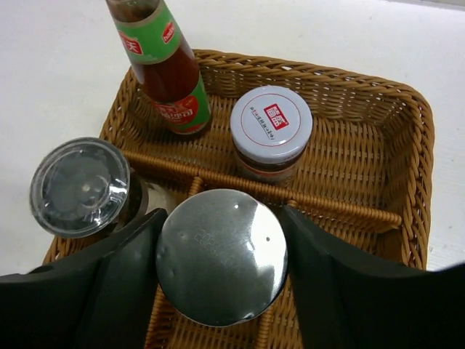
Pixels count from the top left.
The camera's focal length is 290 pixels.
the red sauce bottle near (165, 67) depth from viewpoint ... 20.7 centimeters
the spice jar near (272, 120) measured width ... 5.7 centimeters
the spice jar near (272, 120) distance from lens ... 21.3 centimeters
